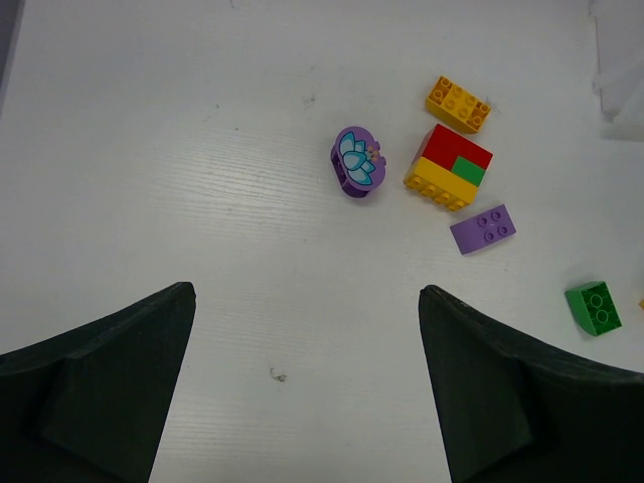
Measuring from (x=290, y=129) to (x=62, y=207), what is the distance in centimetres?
22.4

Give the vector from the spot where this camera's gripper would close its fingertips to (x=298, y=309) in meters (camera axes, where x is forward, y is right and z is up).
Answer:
(0.220, -0.013, -0.041)

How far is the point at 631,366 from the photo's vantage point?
402 mm

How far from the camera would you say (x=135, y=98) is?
376 millimetres

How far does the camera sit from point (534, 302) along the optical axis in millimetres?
398

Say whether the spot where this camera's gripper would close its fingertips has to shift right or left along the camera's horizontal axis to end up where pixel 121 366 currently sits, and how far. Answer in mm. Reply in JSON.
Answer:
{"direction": "left", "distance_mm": 43}

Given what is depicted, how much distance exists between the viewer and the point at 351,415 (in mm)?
363

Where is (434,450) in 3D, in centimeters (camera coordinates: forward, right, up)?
(36.8, 11.0, -19.1)

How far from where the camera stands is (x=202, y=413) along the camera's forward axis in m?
0.349

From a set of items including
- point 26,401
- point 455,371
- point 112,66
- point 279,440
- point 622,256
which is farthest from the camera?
point 622,256

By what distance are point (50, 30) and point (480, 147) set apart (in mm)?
430

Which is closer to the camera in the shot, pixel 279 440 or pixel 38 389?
pixel 38 389

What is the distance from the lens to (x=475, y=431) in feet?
0.306

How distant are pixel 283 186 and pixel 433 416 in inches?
10.33

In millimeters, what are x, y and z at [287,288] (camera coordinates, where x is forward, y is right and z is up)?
(371, -29, -38)

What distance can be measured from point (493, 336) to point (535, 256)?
1.190 ft

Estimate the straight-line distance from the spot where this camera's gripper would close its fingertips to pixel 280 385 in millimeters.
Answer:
238

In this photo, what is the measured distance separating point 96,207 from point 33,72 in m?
0.145

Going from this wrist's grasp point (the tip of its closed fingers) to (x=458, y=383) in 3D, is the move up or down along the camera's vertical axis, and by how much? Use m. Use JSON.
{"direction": "down", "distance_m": 0.020}

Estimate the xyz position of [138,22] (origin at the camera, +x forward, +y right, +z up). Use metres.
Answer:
(0.386, -0.178, 0.224)

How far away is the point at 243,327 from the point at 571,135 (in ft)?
1.327

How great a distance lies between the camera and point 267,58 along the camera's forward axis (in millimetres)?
397

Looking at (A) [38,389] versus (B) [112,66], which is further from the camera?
(B) [112,66]

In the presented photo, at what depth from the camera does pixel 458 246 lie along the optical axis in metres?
0.395

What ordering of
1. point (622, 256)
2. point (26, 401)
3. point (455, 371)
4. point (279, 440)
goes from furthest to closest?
point (622, 256), point (279, 440), point (455, 371), point (26, 401)

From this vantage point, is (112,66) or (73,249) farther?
(112,66)

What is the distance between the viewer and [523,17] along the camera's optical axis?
43.9cm
